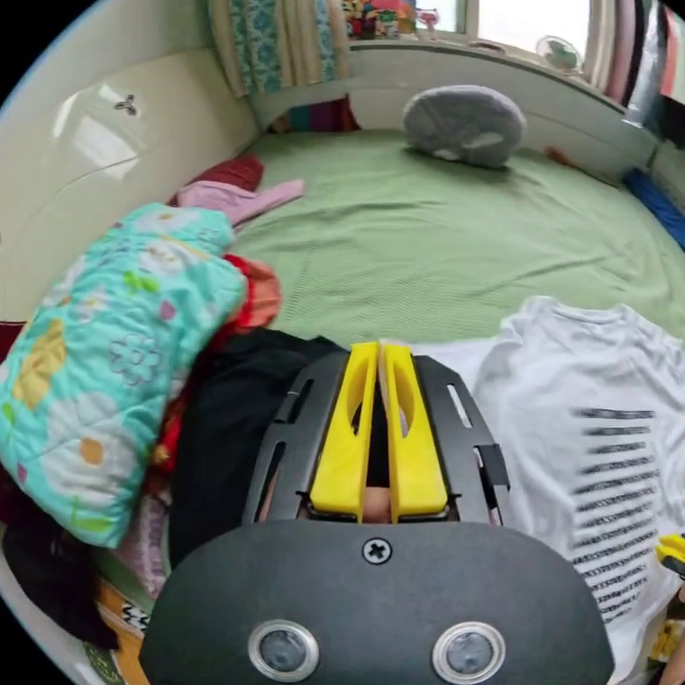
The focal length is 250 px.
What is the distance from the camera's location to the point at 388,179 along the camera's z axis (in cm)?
65.5

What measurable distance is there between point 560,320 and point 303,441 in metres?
0.481

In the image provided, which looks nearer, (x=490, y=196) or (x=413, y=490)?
(x=413, y=490)

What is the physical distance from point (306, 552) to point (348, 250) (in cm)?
50.7

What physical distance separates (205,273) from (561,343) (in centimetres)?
56.7

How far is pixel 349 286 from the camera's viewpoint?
441mm

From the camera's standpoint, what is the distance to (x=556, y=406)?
10.49 inches

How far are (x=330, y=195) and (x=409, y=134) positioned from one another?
1.466 ft

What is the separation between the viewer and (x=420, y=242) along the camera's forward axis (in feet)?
1.585

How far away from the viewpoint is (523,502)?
20.8 centimetres

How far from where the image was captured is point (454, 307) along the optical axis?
0.383m

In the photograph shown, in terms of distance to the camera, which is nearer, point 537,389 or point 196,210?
point 537,389

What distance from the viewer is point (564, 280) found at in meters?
0.386

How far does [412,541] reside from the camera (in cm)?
4.4

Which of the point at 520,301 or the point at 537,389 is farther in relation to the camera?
the point at 520,301

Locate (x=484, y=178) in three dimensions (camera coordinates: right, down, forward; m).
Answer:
(0.450, -0.565, 0.655)

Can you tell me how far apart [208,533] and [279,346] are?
0.769 feet

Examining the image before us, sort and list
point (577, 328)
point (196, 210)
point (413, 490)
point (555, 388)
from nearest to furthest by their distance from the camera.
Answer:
point (413, 490) → point (555, 388) → point (577, 328) → point (196, 210)

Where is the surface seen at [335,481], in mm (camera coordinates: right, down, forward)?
(-3, 39, 65)

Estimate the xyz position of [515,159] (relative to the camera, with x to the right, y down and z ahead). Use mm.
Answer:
(710, -824, 764)

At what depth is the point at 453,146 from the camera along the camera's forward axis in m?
0.672

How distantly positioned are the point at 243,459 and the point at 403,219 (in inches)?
21.96

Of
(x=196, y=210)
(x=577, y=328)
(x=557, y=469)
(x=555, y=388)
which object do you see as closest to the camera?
(x=557, y=469)
